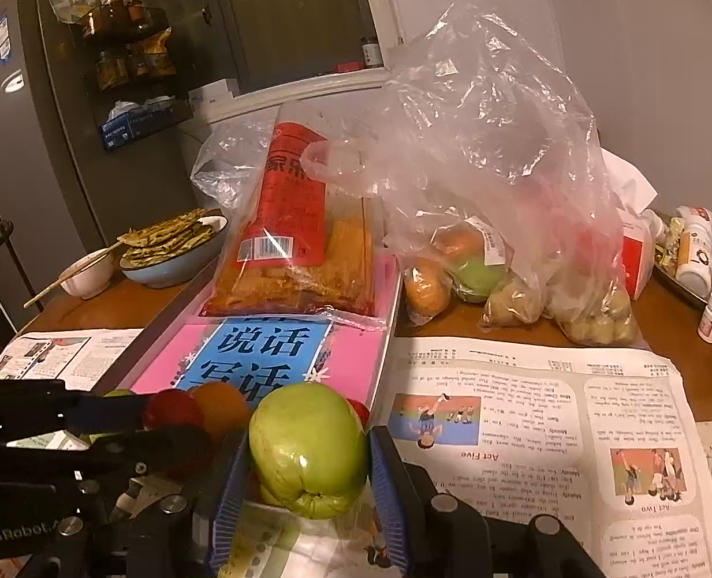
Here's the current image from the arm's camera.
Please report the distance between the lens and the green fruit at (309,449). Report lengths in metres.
0.095 metres.
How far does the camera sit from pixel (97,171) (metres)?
That's 0.837 metres.
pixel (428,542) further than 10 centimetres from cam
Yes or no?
No.
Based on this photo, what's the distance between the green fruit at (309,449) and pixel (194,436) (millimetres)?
It's about 69 millimetres.
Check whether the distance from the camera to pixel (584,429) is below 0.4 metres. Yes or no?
Yes.
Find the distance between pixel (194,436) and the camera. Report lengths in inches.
It's roughly 5.2 inches from the lens.
